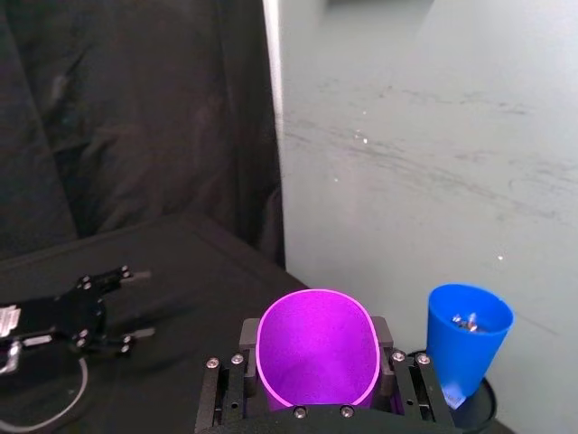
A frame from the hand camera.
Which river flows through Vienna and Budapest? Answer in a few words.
The Danube

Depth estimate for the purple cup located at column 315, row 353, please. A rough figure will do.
Maybe 0.17 m.

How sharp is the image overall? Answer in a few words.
Somewhat soft and slightly blurry

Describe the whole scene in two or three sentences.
A black gripper holds a purple cup at the bottom of the view, with a blue cup containing some small shiny items to its right. Another black gripper lies over the dark surface on the left. Black fabric hangs behind it, and a scuffed grey wall fills the right side.

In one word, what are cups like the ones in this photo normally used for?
Drinking

